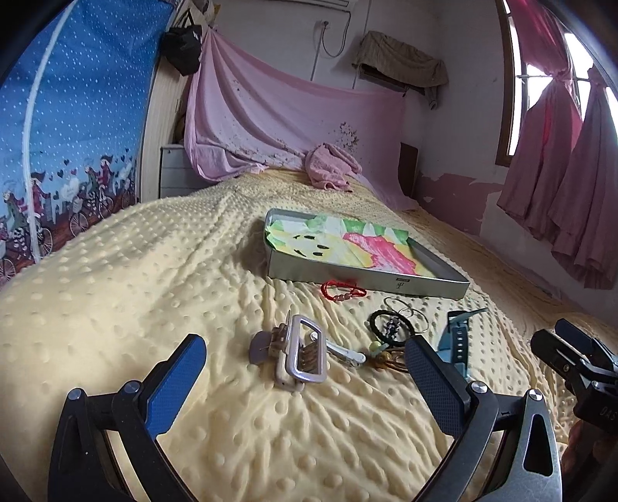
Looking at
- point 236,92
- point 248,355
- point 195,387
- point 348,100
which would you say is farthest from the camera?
point 348,100

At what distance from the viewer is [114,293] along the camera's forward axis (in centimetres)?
13.4

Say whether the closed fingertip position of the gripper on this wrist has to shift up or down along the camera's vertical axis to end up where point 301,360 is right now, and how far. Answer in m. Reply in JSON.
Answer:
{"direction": "down", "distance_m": 0.041}

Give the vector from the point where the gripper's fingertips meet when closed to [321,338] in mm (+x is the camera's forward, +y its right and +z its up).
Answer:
(68, 14, -25)

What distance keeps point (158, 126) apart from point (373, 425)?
5.200 feet

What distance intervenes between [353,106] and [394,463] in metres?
2.017

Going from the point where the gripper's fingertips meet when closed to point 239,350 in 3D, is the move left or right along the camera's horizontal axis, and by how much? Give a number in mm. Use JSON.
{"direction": "left", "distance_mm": 52}

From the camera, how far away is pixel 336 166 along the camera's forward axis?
51.41 inches

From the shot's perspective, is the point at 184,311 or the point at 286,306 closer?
the point at 184,311

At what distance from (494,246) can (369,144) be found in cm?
119.5

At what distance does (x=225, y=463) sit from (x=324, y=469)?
0.062m

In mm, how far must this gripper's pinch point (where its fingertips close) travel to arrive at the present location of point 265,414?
73

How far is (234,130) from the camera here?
4.238 feet

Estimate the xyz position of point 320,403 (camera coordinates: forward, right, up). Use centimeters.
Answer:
(16.2, 1.1, -10.3)

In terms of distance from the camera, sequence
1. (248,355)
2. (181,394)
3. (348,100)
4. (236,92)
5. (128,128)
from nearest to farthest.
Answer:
1. (181,394)
2. (248,355)
3. (128,128)
4. (236,92)
5. (348,100)

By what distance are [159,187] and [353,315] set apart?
1.511 metres

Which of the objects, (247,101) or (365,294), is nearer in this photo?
(365,294)

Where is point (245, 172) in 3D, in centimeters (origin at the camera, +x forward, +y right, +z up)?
(121.8, -33.5, 54.0)

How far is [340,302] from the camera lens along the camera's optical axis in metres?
0.275

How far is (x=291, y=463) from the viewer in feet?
0.373

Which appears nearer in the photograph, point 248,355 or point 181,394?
point 181,394

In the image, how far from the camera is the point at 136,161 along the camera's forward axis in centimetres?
87.5

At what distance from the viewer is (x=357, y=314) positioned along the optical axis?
0.852ft

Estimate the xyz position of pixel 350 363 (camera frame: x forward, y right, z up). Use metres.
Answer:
(0.205, 0.042, -0.087)

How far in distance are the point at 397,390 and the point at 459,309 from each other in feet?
0.729

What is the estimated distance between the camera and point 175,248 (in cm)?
27.0

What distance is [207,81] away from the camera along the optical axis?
45.12 inches
